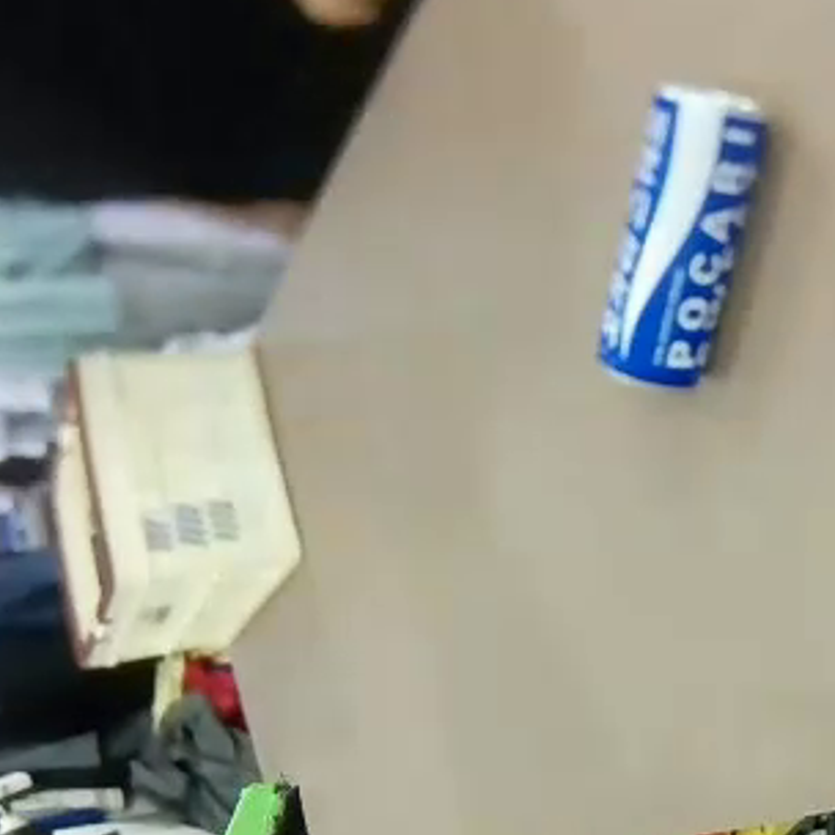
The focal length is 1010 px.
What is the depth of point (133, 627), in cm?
103.7
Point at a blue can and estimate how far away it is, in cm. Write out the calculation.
Pixel: (679, 234)
Edges: (651, 386), (717, 91)
Size in pixels = sqrt((717 - 651)**2 + (386 - 91)**2) = 302 px
True size ~ 14.0 cm
Depth = focal length * true size / size in pixels = 1010 * 14.0 / 302 = 46.8 cm
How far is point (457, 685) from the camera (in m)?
0.755
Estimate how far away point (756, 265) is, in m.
0.460
